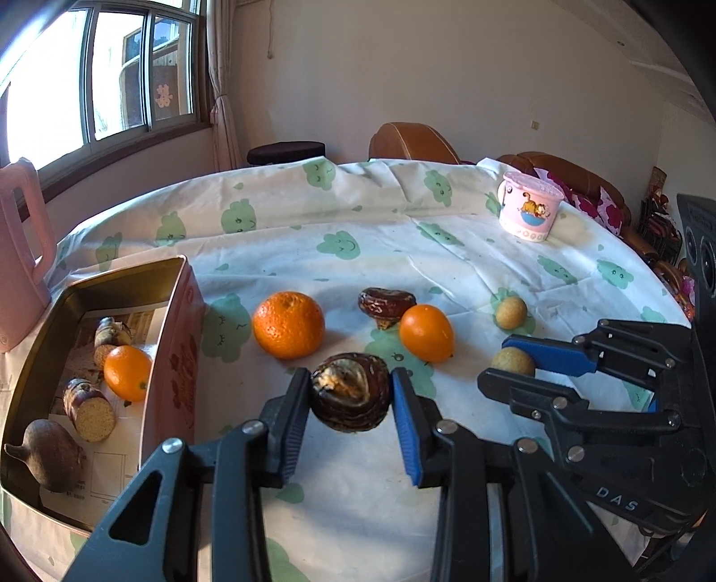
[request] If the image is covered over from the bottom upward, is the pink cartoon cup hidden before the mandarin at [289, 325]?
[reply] no
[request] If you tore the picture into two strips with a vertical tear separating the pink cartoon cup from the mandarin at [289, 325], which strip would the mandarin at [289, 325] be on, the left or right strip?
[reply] left
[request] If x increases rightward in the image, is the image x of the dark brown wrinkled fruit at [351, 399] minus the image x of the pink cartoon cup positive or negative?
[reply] negative
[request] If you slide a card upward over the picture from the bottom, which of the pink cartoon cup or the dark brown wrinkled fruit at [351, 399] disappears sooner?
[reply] the dark brown wrinkled fruit
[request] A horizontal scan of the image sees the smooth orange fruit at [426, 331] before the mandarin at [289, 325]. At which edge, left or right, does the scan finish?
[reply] left
